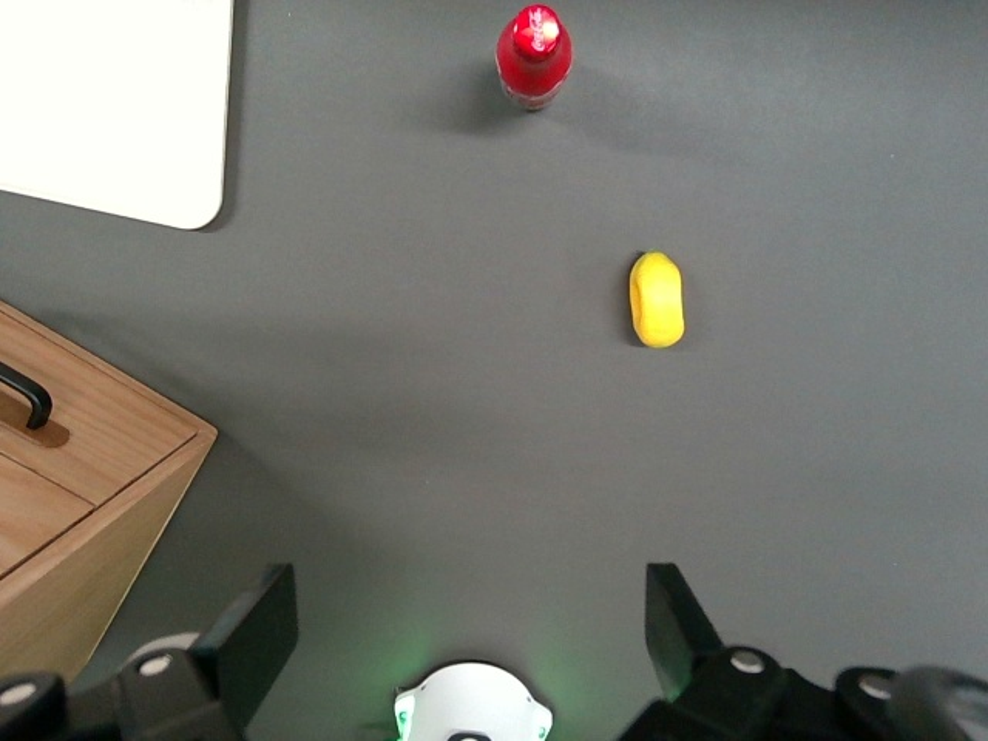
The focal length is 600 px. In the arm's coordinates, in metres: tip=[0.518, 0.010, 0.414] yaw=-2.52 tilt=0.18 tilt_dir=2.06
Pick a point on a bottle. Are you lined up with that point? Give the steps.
Bottle: pixel (533, 45)
Where the gripper would land: (501, 294)
Gap right in the image ≈ 0.026 m
Gap up in the image ≈ 0.172 m
Image right, in the arm's axes = (cos(yaw), sin(yaw)) = (cos(-2.52), sin(-2.52)) = (-0.813, -0.582)
Image up, in the arm's axes = (-sin(yaw), cos(yaw)) = (0.582, -0.813)
Move = gap right × image right + gap up × image up = 0.026 × (-0.813, -0.582) + 0.172 × (0.582, -0.813) = (0.079, -0.155) m
Target = tip + move = (0.518, 0.010) + (0.079, -0.155) = (0.597, -0.145) m
Distance to move = √(0.079² + (-0.155)²) = 0.174 m
Lined up (within 0.02 m)? 0.174 ≥ 0.02, so no
